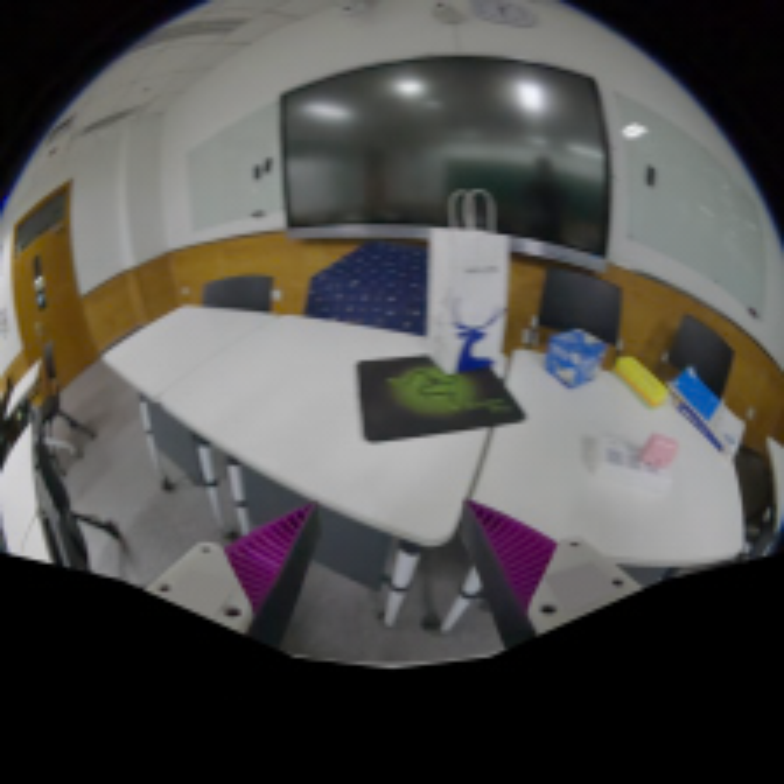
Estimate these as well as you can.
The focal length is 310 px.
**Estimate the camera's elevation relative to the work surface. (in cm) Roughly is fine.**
35 cm.

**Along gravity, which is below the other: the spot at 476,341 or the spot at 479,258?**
The spot at 476,341.

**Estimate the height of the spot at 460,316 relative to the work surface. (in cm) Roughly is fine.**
13 cm.

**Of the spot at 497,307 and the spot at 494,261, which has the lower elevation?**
The spot at 497,307.

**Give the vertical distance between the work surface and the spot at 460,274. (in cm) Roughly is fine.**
21 cm.

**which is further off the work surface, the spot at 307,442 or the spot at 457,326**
The spot at 457,326.

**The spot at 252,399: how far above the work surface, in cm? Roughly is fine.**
0 cm.

